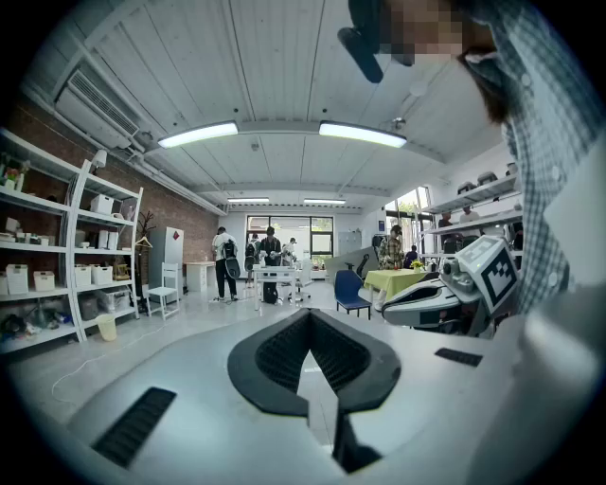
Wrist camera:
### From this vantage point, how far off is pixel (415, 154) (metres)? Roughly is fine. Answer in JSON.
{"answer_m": 2.03}

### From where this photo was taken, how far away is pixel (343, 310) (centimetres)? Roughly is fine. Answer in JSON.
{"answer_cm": 245}

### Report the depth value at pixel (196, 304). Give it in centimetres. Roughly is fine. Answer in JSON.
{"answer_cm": 228}

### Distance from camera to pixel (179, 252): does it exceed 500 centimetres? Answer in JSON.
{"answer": false}

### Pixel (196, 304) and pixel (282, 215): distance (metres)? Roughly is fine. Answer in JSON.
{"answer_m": 3.87}

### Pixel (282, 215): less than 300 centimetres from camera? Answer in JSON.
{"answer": false}

